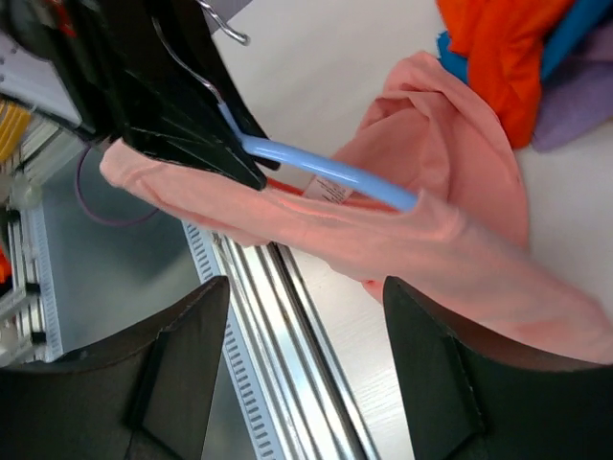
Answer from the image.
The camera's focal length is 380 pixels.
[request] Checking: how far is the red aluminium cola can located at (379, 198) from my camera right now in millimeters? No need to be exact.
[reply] No red aluminium cola can visible.
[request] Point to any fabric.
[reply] (431, 240)
